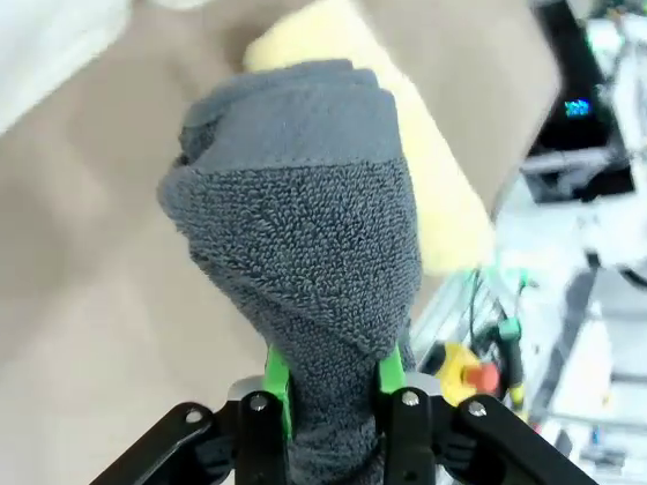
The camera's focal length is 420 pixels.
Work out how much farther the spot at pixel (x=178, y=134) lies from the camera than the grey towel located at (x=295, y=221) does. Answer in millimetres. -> My estimate is 148 millimetres.
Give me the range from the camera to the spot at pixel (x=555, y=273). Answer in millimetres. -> It's roughly 647 millimetres from the lens.
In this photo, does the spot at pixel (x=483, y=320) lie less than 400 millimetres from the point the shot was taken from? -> no
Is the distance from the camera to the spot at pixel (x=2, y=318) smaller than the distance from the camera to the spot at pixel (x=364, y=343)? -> no
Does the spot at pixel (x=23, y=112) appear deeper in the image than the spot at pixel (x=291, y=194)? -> yes
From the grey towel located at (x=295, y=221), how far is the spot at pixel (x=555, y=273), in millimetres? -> Somewhere around 684 millimetres.
